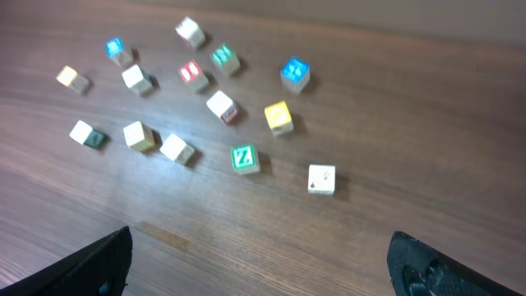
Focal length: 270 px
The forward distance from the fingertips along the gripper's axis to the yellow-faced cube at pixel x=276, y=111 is 0.27 metres.
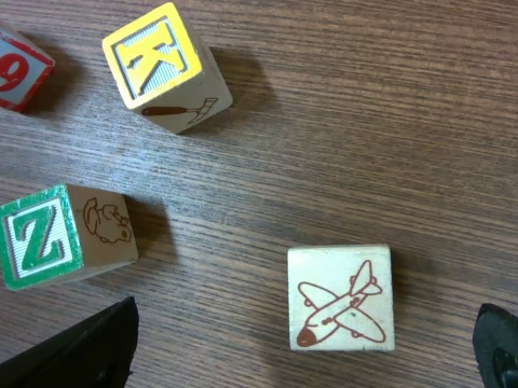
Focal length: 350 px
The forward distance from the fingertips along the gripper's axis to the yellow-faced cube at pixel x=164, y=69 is 0.05 metres.
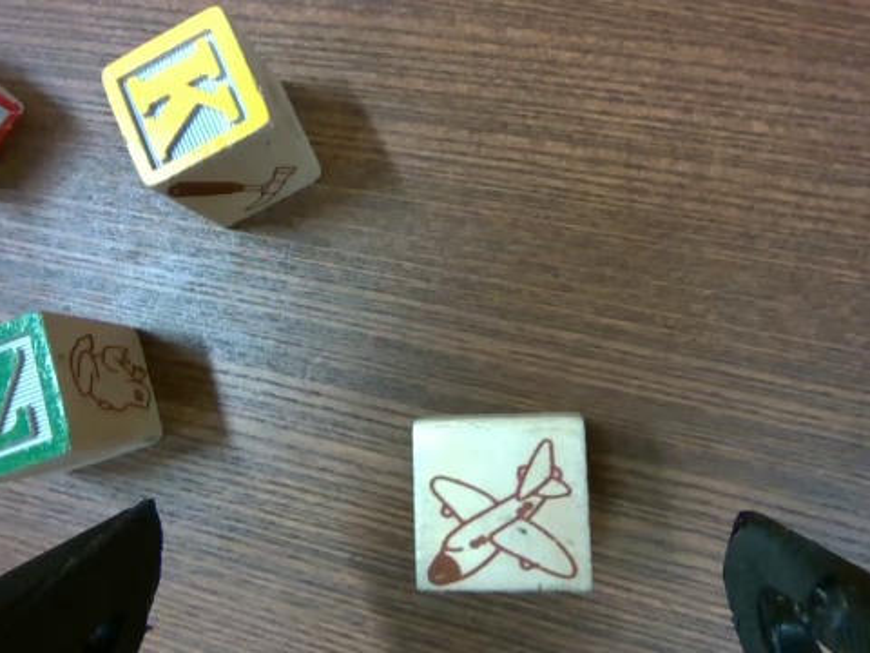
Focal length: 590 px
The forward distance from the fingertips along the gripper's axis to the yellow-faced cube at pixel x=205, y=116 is 0.05 metres.
